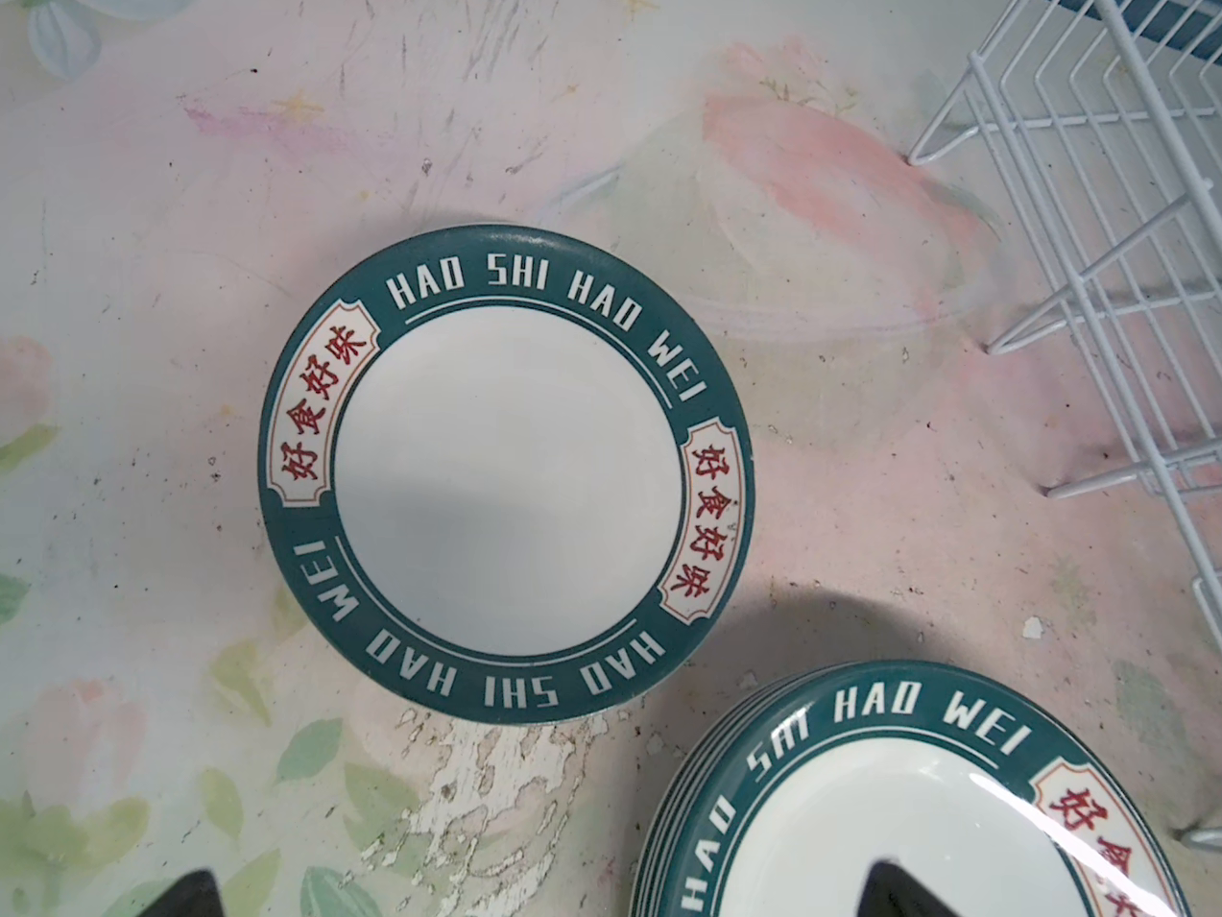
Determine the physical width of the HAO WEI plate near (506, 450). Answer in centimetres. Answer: 17.8 centimetres
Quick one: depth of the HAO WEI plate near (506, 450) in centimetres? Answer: 25.6 centimetres
